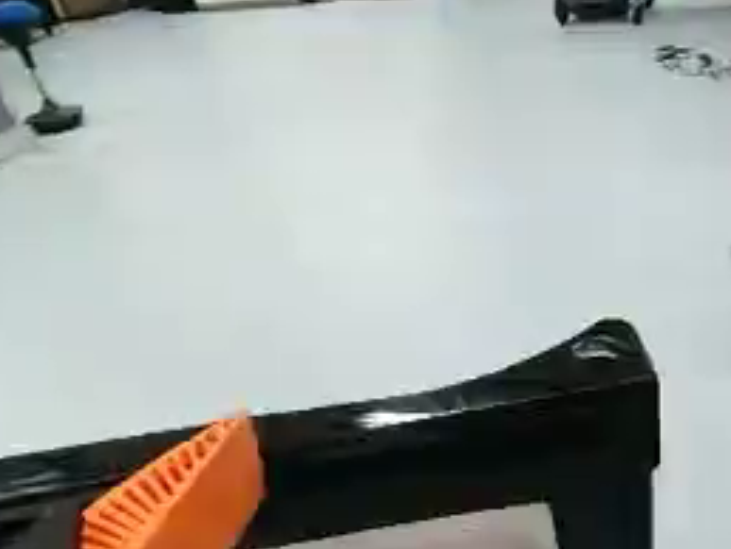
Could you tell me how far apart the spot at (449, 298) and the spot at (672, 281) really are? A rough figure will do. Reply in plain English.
Roughly 0.6 m in a straight line.

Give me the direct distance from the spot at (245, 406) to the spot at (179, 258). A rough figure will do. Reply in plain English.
I get 1.0 m.

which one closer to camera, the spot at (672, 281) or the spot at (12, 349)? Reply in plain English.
The spot at (672, 281), by the look of it.

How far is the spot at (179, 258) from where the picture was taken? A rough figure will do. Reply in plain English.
Roughly 2.5 m from the viewpoint.

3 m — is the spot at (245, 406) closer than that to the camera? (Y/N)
Y

